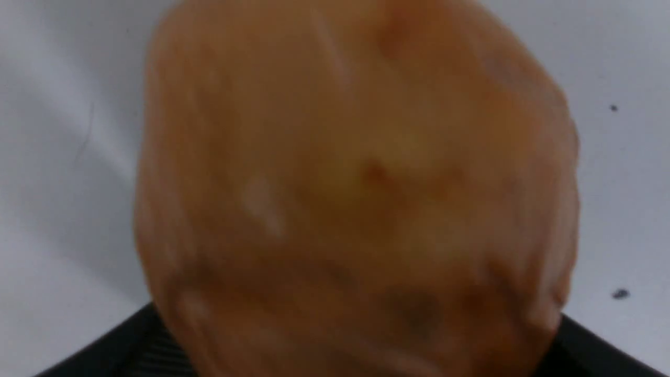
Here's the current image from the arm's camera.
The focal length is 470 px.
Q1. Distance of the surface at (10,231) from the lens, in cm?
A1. Approximately 12.4 cm

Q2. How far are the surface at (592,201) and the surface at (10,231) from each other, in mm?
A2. Approximately 160 mm

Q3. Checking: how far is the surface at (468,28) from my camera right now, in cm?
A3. Approximately 12.4 cm

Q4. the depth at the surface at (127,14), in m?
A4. Approximately 0.116 m

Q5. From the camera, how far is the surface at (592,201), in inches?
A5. Approximately 5.4 in

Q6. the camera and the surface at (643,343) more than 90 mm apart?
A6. Yes

